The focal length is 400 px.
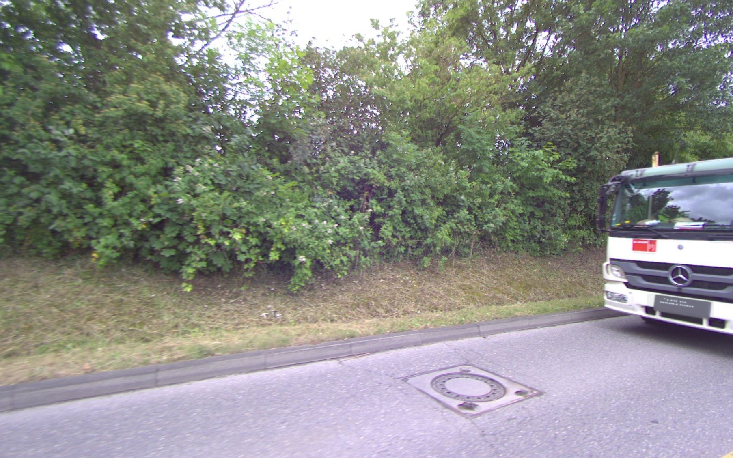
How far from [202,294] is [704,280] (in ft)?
23.3

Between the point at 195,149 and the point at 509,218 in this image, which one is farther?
the point at 509,218

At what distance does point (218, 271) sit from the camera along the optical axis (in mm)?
6466

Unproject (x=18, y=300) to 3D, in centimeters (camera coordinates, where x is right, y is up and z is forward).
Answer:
(-425, -84, 496)

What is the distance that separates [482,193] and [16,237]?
8521 millimetres

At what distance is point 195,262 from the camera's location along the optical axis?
558 centimetres

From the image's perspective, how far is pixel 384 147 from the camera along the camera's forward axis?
28.1 feet

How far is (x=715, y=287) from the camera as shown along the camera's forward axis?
4.97 meters

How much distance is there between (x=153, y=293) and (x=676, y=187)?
869 centimetres

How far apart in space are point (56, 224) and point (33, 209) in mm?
422

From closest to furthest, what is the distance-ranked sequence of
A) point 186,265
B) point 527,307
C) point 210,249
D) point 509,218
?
point 186,265
point 210,249
point 527,307
point 509,218

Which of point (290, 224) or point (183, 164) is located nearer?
point (183, 164)

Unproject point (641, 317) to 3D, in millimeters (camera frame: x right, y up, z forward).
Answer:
(4673, -1435, 6701)

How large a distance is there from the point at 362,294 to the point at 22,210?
4.85 meters

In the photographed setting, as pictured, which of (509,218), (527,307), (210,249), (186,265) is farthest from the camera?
(509,218)

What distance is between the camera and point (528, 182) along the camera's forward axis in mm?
10714

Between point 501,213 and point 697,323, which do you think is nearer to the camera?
point 697,323

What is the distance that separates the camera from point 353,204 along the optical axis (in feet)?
26.1

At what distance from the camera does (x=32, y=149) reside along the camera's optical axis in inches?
201

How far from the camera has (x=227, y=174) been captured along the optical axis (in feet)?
21.1

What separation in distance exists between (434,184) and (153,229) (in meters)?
5.30

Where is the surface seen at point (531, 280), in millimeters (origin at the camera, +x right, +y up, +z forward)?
(3670, -1093, 8851)

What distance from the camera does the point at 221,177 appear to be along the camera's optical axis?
6.18 meters
